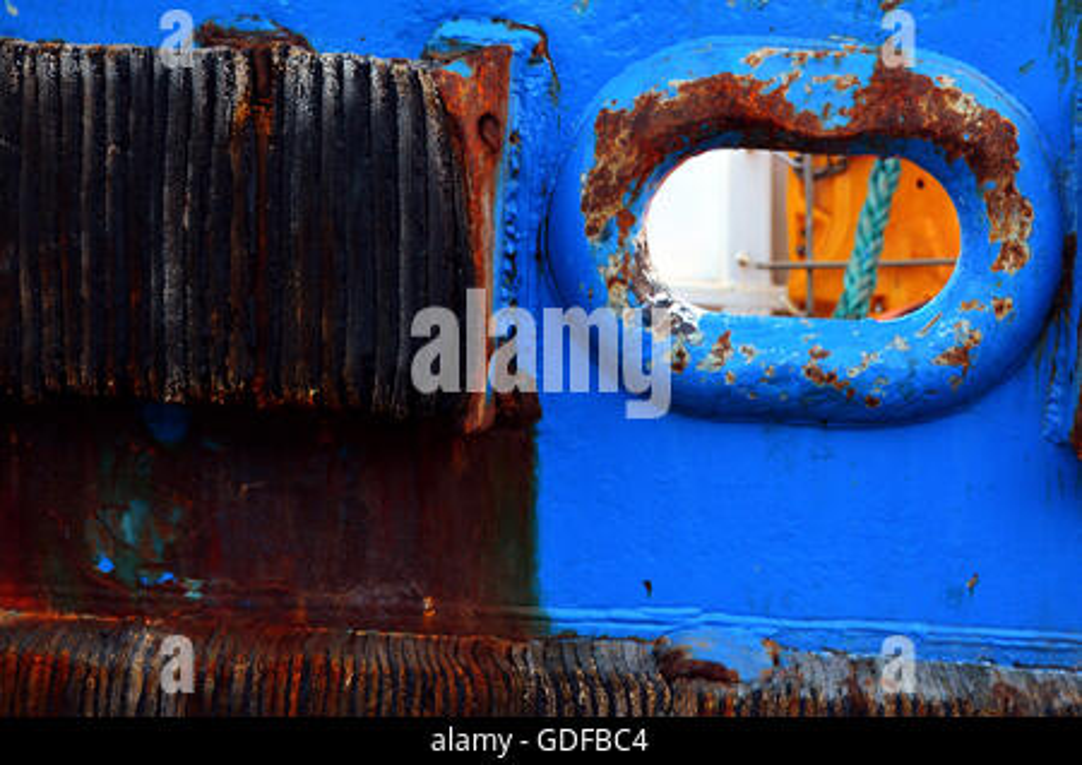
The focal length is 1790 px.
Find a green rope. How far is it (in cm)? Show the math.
Pixel: (869, 239)
Edge pixels: (849, 316), (890, 157)
Size in pixels = √((890 − 849)² + (316 − 157)²) = 164 px
Physical size ≈ 18.0 cm
Depth = focal length × physical size ÷ size in pixels = 1790 × 18.0 ÷ 164 = 196.5 cm
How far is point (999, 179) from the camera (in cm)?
133.3
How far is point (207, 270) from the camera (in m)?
1.25
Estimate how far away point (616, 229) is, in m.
1.33
